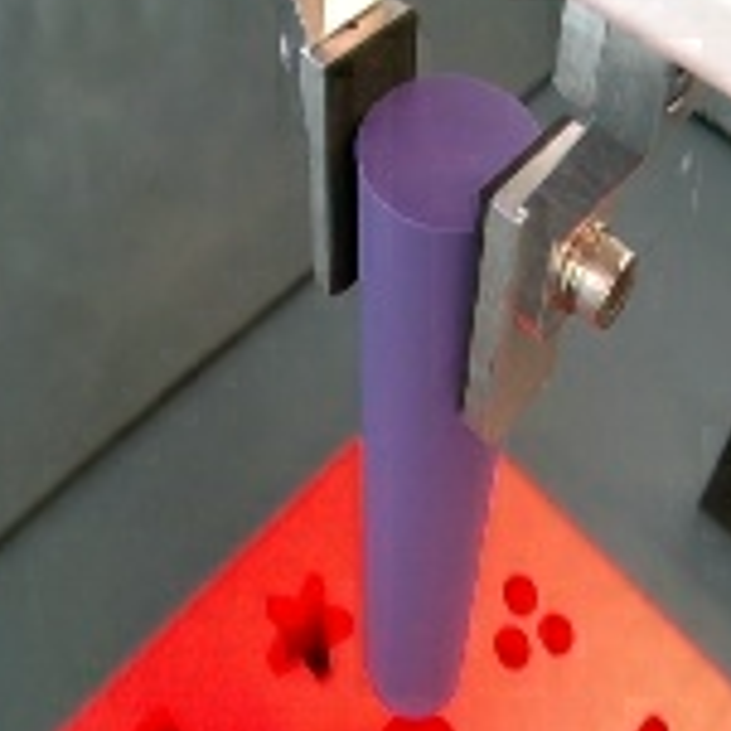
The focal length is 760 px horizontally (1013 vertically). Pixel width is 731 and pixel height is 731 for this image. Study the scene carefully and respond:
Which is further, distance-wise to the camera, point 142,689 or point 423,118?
point 142,689

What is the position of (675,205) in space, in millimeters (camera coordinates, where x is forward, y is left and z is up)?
(528, -214, 82)

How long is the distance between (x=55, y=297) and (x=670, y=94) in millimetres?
367

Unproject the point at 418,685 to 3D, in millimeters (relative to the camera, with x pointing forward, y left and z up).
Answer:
(231, -17, -75)

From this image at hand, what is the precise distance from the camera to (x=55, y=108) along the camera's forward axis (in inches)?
16.14

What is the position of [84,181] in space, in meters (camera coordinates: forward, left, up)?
(0.417, 0.150, 0.073)

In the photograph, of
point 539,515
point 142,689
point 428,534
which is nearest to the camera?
point 428,534

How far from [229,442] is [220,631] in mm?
126

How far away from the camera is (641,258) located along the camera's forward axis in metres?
0.501

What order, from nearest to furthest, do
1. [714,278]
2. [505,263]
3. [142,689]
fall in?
[505,263]
[142,689]
[714,278]

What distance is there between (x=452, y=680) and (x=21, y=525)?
0.878 feet

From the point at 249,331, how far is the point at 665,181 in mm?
302

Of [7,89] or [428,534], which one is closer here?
[428,534]

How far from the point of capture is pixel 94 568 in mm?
387

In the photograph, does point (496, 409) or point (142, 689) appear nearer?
point (496, 409)

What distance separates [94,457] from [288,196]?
16.6 centimetres

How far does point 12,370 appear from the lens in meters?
0.397

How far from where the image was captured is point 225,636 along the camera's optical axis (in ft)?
1.025

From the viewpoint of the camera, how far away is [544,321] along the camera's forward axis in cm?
12.4

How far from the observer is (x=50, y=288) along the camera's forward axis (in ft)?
1.336

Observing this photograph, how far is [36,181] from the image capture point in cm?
40.4

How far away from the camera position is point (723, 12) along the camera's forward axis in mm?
69

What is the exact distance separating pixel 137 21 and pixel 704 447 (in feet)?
1.191
